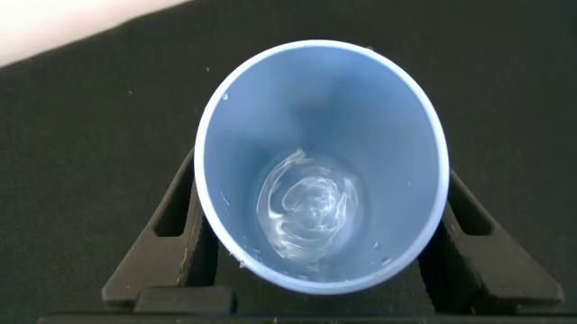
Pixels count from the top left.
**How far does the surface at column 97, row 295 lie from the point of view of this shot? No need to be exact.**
Around 7 inches.

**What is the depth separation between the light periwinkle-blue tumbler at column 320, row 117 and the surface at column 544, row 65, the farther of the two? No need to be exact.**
Around 4 inches.

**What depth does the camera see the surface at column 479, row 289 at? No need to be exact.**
Around 3 inches.

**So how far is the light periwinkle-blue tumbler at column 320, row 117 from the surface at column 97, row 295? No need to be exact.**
Around 7 inches.

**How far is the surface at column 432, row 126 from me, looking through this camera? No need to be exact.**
Around 3 inches.

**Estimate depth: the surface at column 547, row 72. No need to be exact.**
Around 9 inches.

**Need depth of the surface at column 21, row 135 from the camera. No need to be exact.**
Around 9 inches.

